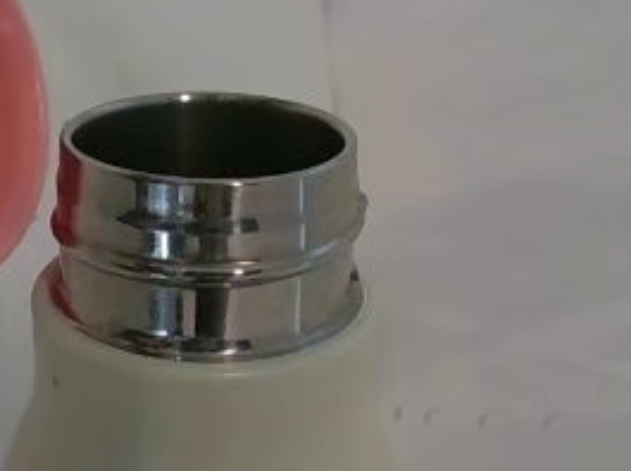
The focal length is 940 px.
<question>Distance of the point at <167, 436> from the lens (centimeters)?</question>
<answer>approximately 11.6 centimeters</answer>
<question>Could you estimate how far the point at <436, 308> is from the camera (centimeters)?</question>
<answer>approximately 52.4 centimeters</answer>
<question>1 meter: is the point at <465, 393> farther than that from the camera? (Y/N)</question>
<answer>N</answer>
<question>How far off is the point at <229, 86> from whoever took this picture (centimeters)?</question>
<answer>approximately 43.7 centimeters</answer>
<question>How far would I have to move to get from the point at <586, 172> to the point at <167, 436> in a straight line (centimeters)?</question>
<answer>approximately 41.4 centimeters</answer>
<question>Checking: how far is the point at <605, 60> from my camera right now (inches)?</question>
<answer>approximately 19.6 inches</answer>
